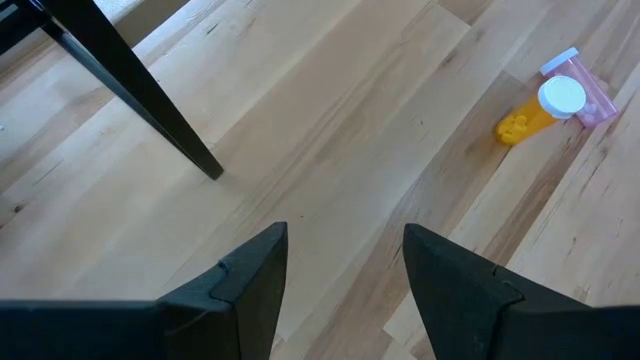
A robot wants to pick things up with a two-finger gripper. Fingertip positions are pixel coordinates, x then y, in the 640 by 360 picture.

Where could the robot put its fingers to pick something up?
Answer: [[511, 90], [556, 142]]

